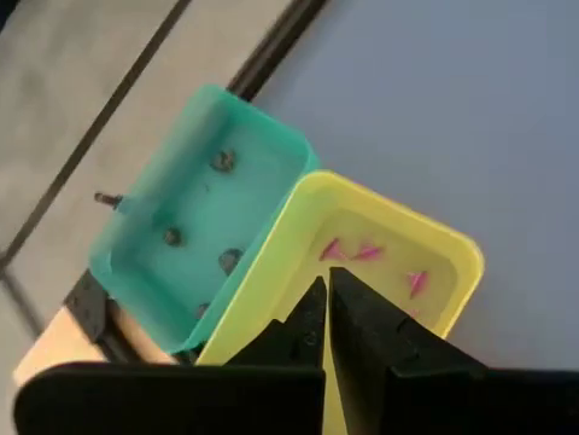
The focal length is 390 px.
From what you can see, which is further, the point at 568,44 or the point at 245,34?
the point at 245,34

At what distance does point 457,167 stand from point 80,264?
151.6cm

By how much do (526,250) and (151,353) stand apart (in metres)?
0.314

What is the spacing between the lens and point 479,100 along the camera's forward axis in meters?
0.297

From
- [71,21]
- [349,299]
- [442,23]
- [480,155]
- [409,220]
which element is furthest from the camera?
[71,21]

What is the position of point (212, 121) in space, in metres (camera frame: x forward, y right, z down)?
(0.334, -0.066, -0.082)

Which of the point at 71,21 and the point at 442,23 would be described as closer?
the point at 442,23

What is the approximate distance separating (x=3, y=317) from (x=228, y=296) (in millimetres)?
1767

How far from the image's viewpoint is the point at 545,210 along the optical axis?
0.267 metres

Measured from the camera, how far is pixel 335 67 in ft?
1.140

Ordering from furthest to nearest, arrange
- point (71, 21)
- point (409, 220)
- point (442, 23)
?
point (71, 21) > point (442, 23) > point (409, 220)

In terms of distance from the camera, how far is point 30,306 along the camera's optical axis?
1.523 m

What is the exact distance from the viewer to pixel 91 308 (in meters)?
0.364

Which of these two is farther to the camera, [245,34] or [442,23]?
[245,34]

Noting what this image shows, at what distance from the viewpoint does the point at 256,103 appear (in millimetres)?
371

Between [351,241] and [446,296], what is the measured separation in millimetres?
80

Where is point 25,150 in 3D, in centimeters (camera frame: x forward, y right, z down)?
(171.3, -118.5, -30.1)

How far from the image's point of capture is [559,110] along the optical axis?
27.6cm

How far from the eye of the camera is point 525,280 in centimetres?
26.3

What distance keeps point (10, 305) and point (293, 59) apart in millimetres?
1749

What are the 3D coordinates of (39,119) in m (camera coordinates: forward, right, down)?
(1.718, -1.126, -0.442)

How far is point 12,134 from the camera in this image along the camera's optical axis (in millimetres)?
1770

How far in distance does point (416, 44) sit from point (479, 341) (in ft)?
0.772
